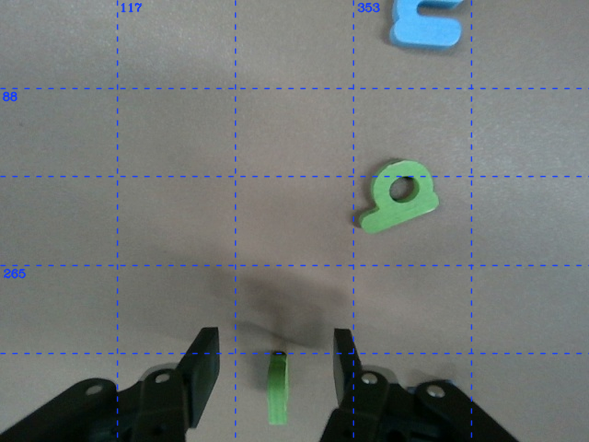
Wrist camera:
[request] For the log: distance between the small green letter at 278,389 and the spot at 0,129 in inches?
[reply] It comes to 6.4 in.
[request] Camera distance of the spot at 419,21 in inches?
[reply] It's 5.0 in away.
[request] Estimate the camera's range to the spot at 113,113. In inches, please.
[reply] Its depth is about 5.7 in.
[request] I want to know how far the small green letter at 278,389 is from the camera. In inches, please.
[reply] It's 6.1 in away.
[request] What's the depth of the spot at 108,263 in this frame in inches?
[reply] It's 6.4 in away.
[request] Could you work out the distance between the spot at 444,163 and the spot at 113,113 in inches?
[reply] approx 5.4 in
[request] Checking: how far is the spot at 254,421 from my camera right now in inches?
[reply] I'd estimate 7.2 in.
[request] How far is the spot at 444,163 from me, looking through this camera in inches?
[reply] It's roughly 5.7 in from the lens.
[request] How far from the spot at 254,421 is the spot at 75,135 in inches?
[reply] 6.3 in or so.
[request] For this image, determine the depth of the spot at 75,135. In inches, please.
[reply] 5.8 in.
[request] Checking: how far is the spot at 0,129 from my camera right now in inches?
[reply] 5.9 in, roughly.
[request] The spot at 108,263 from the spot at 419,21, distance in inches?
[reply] Best guess: 6.4 in.
